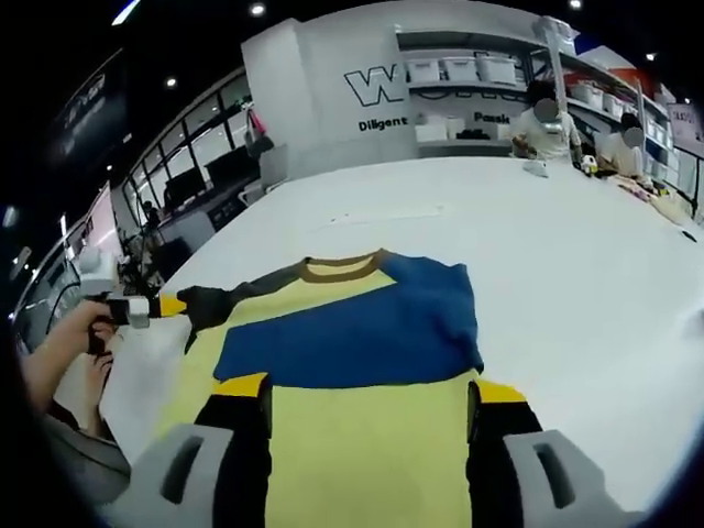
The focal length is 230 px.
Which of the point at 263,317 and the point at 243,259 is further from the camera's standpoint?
the point at 243,259

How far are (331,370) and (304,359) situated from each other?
0.035 metres

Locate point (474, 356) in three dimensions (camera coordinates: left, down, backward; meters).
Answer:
(-0.090, 0.067, -0.167)

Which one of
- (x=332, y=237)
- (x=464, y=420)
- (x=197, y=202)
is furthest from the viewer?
(x=197, y=202)

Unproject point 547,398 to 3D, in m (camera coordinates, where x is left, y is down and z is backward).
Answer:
(-0.153, 0.103, -0.129)

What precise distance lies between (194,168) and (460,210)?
3142 mm

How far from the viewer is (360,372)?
199mm

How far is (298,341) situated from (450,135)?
2093 millimetres

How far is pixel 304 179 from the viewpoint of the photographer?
3.292 ft

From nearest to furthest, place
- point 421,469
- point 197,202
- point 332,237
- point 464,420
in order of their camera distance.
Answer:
point 421,469, point 464,420, point 332,237, point 197,202

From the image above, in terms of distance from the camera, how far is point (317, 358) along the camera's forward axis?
22.0 cm

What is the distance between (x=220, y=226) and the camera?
1.854 m

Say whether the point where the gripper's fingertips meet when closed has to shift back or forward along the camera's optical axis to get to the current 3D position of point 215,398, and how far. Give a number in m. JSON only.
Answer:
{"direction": "back", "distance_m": 0.054}

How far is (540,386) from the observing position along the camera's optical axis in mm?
140

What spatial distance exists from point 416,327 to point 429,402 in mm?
80

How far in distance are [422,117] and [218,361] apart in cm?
232.4

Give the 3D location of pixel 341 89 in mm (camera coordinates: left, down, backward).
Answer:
(261, -2056, -1951)

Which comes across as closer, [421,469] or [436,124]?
[421,469]

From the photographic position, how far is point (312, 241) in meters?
0.436

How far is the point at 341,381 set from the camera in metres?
0.195

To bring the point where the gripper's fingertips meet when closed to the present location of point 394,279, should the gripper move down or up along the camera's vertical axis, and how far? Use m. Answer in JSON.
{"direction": "up", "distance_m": 0.050}

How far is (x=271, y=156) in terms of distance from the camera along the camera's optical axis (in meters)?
1.950

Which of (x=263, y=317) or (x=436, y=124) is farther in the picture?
(x=436, y=124)

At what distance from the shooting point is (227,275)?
0.412 meters

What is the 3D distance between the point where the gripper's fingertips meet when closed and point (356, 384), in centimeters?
7.6

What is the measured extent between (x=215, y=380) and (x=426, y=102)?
274.5 centimetres

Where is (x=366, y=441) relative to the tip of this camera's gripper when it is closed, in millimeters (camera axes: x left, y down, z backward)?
(10, 72, -18)
